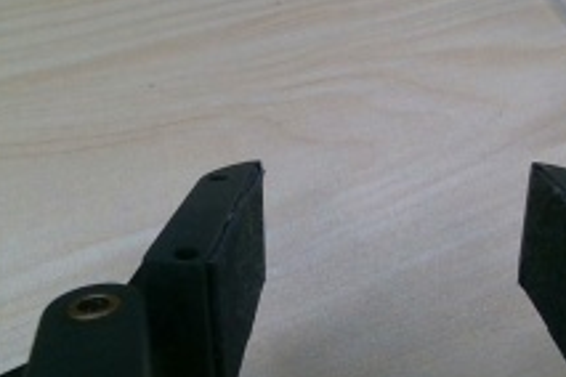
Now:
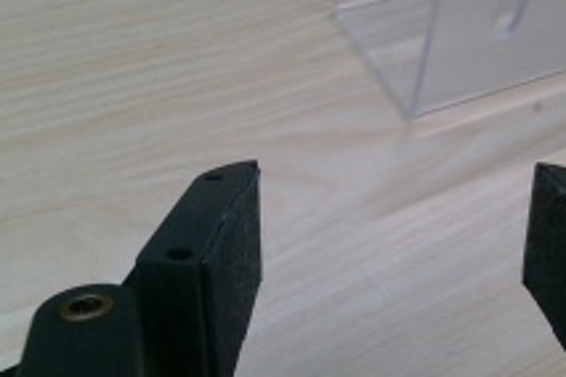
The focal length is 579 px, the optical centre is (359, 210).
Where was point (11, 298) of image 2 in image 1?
[171, 208]
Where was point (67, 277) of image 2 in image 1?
hidden
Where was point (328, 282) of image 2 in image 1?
[504, 211]
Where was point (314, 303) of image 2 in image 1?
[491, 233]
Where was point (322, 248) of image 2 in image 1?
[496, 173]
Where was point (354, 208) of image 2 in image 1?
[528, 132]
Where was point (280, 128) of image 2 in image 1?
[439, 41]
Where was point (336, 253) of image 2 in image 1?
[511, 180]
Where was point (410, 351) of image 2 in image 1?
out of view
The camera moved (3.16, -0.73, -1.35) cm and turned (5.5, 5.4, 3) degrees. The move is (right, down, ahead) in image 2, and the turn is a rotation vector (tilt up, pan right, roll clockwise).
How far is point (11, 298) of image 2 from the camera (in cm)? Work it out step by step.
Match in image 1: (171, 208)
Lens distortion: small
Without the rotation = (171, 208) rotated by (-5.5, -5.4, -3) degrees = (109, 276)
Parallax in x = 109 − 11 = 98 px
Pixels from centre = 109 − 359 = -250 px
Depth = (focal length × move right − pixels from centre × move ahead) / parallax = (579 × 3.16 − (-250) × (-1.35)) / 98 = (1829.64 − 337.5) / 98 = 1492.14 / 98 = 15.2 cm
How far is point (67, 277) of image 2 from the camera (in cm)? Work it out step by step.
Match in image 1: hidden, so can't triangulate
Estimated depth ≈ 15.4 cm
